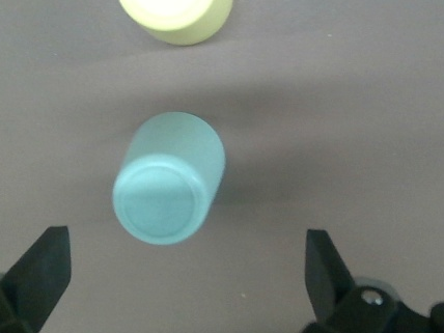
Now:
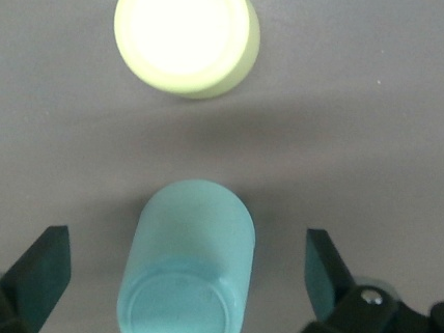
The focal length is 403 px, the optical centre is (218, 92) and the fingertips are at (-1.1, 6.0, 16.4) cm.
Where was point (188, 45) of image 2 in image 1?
out of view
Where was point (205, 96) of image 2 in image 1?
[186, 42]
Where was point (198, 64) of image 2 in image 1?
[178, 9]
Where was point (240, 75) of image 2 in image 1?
[213, 23]
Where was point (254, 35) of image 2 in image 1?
out of view
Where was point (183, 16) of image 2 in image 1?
out of view
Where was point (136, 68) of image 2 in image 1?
[131, 12]
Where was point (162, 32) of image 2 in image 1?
out of view
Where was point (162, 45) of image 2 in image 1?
out of view
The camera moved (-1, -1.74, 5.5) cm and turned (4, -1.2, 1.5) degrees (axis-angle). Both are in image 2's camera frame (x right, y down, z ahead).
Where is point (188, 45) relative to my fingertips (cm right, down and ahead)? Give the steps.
Same point in image 1: out of view, so can't triangulate
Depth ≈ 16.3 cm
Right of the camera = (x − centre x) × depth ÷ focal length = (188 − 218) × 16.3 ÷ 403 = -1.2 cm
Down from the camera = (y − centre y) × depth ÷ focal length = (45 − 92) × 16.3 ÷ 403 = -1.9 cm
From the fingertips = (right, down, depth) − fingertips = (-1.2, -1.9, 16.3) − (-1.1, 6.0, 16.4) = (-0.1, -7.9, -0.1) cm
Between the fingers? no
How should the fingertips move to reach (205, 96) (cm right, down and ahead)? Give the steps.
Same point in image 1: (186, 42)
Lens distortion: small
With the camera's turn undone = (186, 42) rotated by (-4, 1.2, -1.5) degrees = (194, 71)
Parallax in y = 71 − 96 = -25 px
Pixels from centre = 71 − 92 = -21 px
Depth = (focal length × move down − pixels from centre × move ahead) ÷ parallax = (403 × (-1.74) − (-21) × 5.5) ÷ (-25) = (-701.22 − (-115.5)) ÷ (-25) = -585.72 ÷ (-25) = 23.4 cm
Right of the camera = (x − centre x) × depth ÷ focal length = (205 − 218) × 23.4 ÷ 403 = -0.8 cm
Down from the camera = (y − centre y) × depth ÷ focal length = (96 − 92) × 23.4 ÷ 403 = 0.2 cm
From the fingertips = (right, down, depth) − fingertips = (-0.8, 0.2, 23.4) − (-1.1, 6.0, 16.4) = (0.3, -5.8, 7.0) cm
Between the fingers? no
